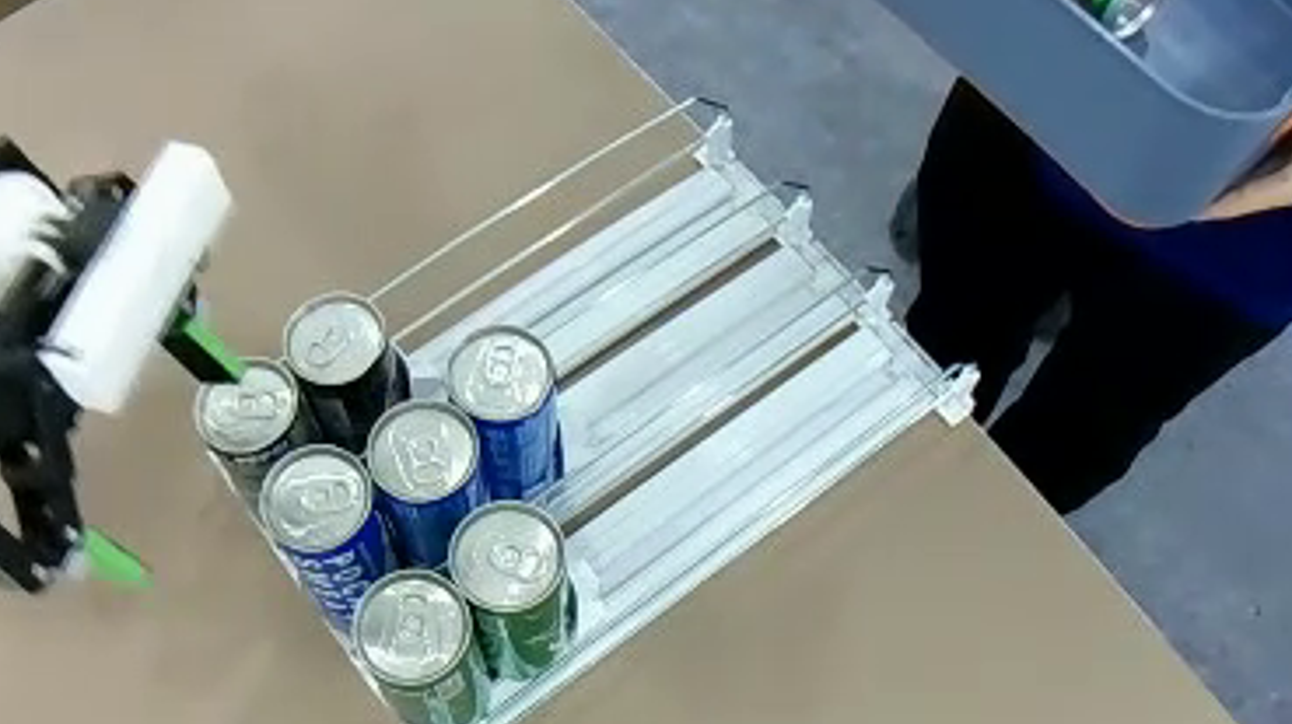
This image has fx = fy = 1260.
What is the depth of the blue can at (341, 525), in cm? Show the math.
True size ≈ 4.7 cm
Edge pixels: (290, 561), (374, 503)
Size in the image = √((374 − 290)² + (561 − 503)²) = 102 px
Depth = focal length × true size ÷ size in the image = 1260 × 4.7 ÷ 102 = 58.1 cm
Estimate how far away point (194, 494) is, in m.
0.694
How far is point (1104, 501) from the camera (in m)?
1.747
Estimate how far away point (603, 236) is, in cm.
77.0
